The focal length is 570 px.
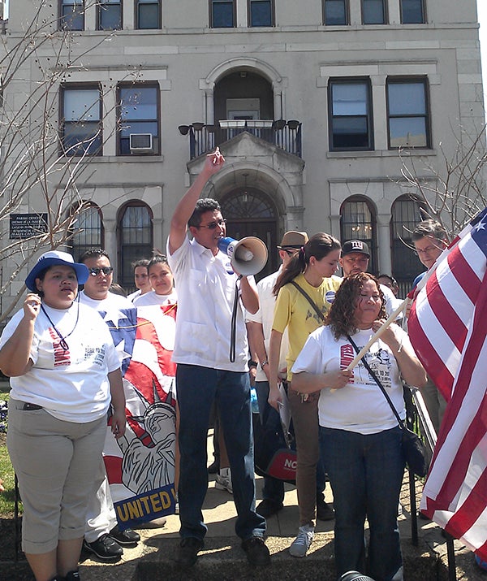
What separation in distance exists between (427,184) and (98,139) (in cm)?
890

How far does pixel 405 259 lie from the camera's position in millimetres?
15906

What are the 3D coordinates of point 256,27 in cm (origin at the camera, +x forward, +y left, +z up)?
(1602, -38, 739)

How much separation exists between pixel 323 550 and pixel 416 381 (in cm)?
144

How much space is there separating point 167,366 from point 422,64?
1442 centimetres

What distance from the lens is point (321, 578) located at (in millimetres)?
3768

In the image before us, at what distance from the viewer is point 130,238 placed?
633 inches

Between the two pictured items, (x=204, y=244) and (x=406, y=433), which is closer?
(x=406, y=433)

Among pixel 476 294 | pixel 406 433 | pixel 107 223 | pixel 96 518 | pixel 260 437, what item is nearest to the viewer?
pixel 476 294

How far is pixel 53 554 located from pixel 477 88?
16.3m

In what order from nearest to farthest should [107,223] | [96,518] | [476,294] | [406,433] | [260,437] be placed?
[476,294] < [406,433] < [96,518] < [260,437] < [107,223]

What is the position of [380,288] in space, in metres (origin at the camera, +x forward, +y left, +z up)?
(3.57, -0.86, 0.01)

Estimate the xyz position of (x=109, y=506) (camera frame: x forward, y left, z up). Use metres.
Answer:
(4.05, 0.95, -1.53)

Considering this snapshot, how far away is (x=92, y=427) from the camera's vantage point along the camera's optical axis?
137 inches

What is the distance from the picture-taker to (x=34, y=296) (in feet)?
10.7

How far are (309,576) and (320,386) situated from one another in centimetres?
140

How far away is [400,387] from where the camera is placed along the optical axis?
3.41 meters

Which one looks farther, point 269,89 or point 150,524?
point 269,89

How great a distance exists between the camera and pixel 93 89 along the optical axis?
16.1 metres

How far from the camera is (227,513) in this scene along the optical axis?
15.4 ft

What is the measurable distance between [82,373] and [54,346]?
0.76ft

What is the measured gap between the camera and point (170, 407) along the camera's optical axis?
171 inches

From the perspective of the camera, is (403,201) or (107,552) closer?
(107,552)
